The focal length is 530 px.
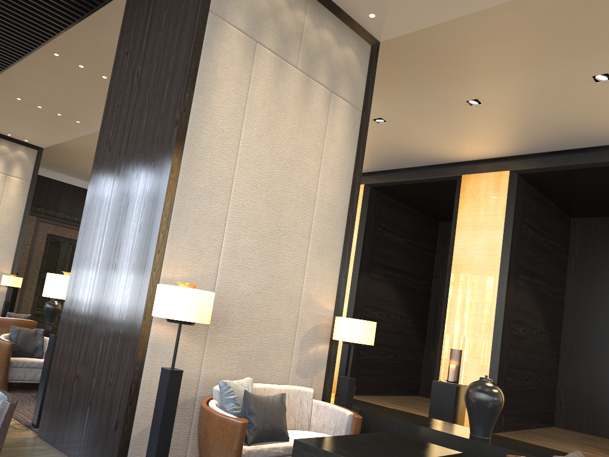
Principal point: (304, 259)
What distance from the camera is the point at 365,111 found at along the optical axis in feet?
17.4

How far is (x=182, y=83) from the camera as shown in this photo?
3771mm

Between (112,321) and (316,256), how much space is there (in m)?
1.88

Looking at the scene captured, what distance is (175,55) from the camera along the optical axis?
3922 mm

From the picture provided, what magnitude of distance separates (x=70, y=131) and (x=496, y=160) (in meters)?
7.81

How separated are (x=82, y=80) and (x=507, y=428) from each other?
8370 millimetres

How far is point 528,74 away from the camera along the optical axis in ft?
19.8

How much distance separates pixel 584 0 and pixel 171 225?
411 centimetres

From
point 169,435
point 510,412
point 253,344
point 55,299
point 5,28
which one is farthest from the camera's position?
point 510,412

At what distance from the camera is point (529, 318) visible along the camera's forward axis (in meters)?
9.07

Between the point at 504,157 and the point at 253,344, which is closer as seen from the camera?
the point at 253,344

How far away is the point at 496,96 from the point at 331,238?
3303 millimetres

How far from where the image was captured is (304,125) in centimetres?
467

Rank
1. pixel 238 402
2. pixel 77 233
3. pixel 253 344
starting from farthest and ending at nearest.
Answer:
pixel 77 233
pixel 253 344
pixel 238 402

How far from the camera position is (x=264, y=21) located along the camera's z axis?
430cm

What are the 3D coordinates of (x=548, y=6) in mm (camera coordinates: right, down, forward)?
(2239, -2318, 4828)

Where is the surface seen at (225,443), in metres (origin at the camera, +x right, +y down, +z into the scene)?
(-0.49, 1.15, 3.30)

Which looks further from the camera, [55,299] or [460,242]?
[460,242]

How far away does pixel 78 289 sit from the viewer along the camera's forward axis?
4268 mm

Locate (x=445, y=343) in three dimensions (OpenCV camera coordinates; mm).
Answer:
(2197, 1296, 8190)

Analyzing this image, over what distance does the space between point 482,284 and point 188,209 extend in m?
6.08

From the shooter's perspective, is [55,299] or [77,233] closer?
[55,299]

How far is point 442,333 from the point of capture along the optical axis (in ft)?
29.1
